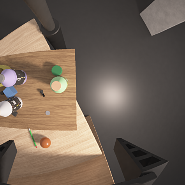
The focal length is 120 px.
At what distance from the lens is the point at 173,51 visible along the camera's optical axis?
1328 mm

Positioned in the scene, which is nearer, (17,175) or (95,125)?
(17,175)

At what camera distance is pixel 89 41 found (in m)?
1.147

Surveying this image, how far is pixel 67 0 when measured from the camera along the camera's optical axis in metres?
1.043

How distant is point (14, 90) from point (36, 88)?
108mm

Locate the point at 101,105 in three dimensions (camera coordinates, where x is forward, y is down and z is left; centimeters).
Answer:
(125.8, 13.9, -9.7)

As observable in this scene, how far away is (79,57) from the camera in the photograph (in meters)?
1.155

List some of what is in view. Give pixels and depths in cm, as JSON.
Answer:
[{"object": "block", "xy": [10, 92], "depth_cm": 42.9}, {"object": "coin", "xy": [47, 113], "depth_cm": 51.4}, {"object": "bottle", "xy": [58, 85], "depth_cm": 34.9}, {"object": "ball", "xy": [45, 142], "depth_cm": 48.3}, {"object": "bolt", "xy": [42, 92], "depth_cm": 48.7}, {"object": "cylinder", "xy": [57, 70], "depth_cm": 46.3}]

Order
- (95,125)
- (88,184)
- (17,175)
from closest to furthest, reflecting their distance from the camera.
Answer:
(88,184) < (17,175) < (95,125)

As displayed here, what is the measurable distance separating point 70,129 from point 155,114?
1278 mm

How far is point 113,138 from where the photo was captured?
1340 millimetres

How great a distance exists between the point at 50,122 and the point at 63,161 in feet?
0.834

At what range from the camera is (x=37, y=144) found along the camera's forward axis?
53.1 centimetres

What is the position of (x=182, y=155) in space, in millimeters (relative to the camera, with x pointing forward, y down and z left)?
(1681, 1194, -1863)

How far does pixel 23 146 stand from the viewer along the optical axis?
52.1 cm

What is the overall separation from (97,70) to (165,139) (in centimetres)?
144.1

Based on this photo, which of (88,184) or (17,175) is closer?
(88,184)

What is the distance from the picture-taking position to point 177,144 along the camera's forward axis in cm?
157.9
